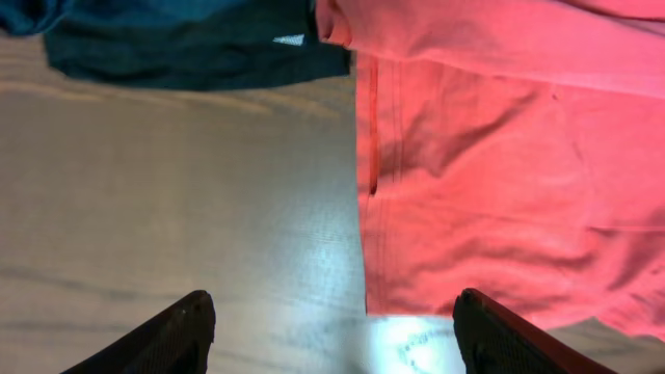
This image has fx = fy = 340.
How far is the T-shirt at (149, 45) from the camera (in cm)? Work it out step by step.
Actual span ≈ 23.2 cm
Edges: (46, 45), (330, 45)
Apparent span = 330 - 46 = 284 px
Distance from the camera = focal length · actual span / apparent span = 340 · 23.2 / 284 = 27.8 cm
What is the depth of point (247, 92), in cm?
29.5
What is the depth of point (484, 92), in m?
0.27
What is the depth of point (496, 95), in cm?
27.2
